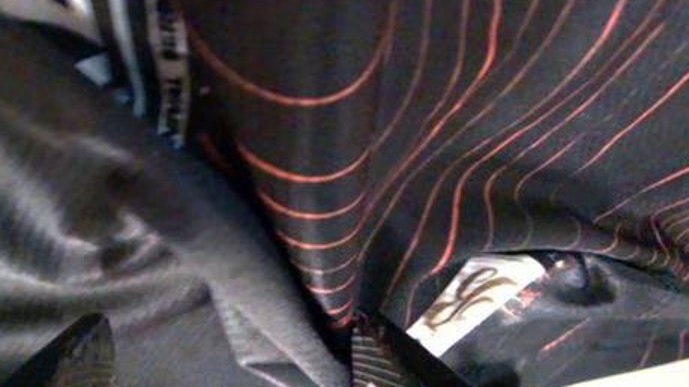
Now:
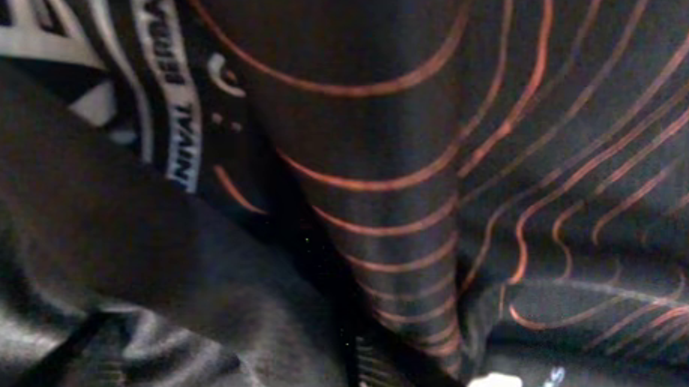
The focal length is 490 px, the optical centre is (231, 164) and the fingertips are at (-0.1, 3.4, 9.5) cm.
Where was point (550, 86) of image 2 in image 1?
[495, 70]
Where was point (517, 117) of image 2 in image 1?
[466, 96]
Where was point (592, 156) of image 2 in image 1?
[518, 125]
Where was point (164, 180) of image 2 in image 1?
[154, 136]
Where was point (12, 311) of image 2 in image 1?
[3, 251]
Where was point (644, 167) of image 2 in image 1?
[558, 137]
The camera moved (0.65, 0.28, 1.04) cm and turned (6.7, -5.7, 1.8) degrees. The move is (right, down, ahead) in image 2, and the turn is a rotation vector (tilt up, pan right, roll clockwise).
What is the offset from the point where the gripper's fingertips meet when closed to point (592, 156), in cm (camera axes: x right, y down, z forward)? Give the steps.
Same point in image 1: (518, 125)
Lens distortion: small
Corrected for the turn = (518, 125) rotated by (-6.7, 5.7, -1.8) degrees = (586, 171)
Disparity in y = 171 − 156 = 15 px
Pixels from centre = 171 − 164 = 7 px
Depth = (focal length × move down − pixels from centre × move ahead) ÷ disparity = (490 × 0.28 − 7 × 1.04) ÷ 15 = (137.2 − 7.28) ÷ 15 = 129.92 ÷ 15 = 8.7 cm
Right of the camera = (x − centre x) × depth ÷ focal length = (592 − 231) × 8.7 ÷ 490 = 6.4 cm
Down from the camera = (y − centre y) × depth ÷ focal length = (156 − 164) × 8.7 ÷ 490 = -0.1 cm
Offset = (right, down, depth) − fingertips = (6.4, -0.1, 8.7) − (-0.1, 3.4, 9.5) = (6.5, -3.5, -0.8) cm
If I closed now, would that point be between the fingertips? no
